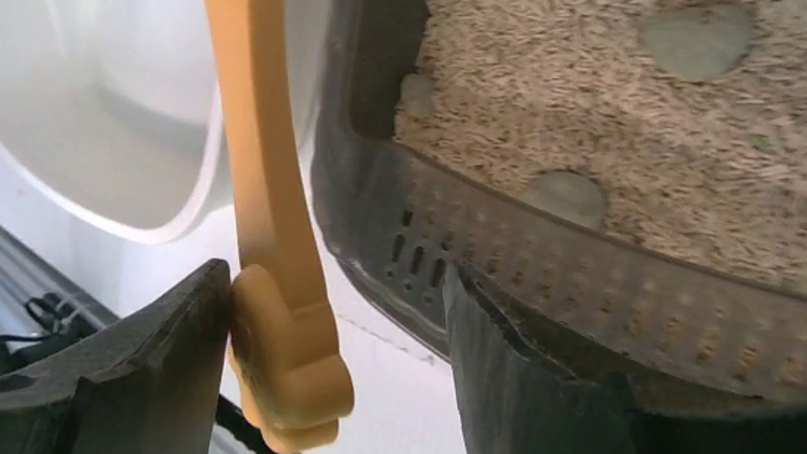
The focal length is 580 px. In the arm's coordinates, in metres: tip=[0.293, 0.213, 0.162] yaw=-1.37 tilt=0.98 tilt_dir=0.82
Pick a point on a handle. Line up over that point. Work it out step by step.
Handle: pixel (263, 146)
Going straight down, the gripper lands at: (336, 269)
Gap right in the picture ≈ 0.004 m
Gap up in the picture ≈ 0.033 m
Picture right, in the arm's axes = (cos(yaw), sin(yaw)) = (cos(-1.37), sin(-1.37)) = (0.199, -0.980)
Picture up, in the arm's axes = (-sin(yaw), cos(yaw)) = (0.980, 0.199)
Move = gap right × picture right + gap up × picture up = 0.004 × (0.199, -0.980) + 0.033 × (0.980, 0.199) = (0.033, 0.003) m
New position = tip + move = (0.293, 0.213) + (0.033, 0.003) = (0.326, 0.216) m
Distance to move = √(0.033² + 0.003²) = 0.033 m
Already lined up (within 0.02 m)? 0.033 ≥ 0.02, so no
